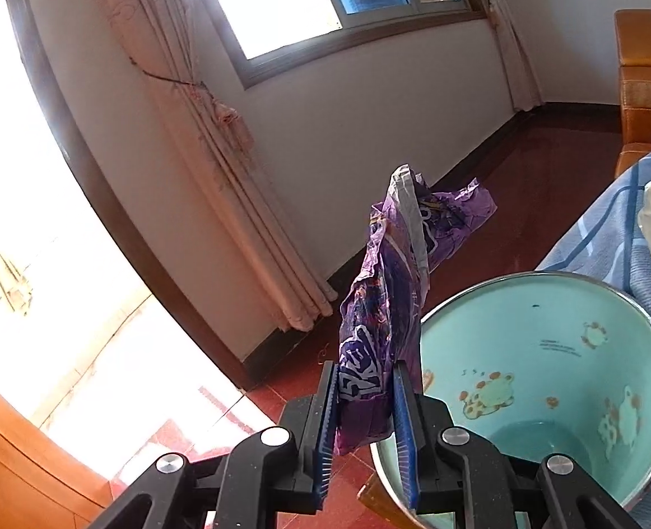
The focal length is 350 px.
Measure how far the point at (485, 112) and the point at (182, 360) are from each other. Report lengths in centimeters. 224.3 centimeters
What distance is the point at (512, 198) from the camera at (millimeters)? 1489 millimeters
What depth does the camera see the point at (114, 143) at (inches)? 30.6 inches
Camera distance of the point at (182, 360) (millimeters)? 1585 millimeters
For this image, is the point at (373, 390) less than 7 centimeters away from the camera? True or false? false
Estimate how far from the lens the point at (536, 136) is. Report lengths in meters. 1.954 meters
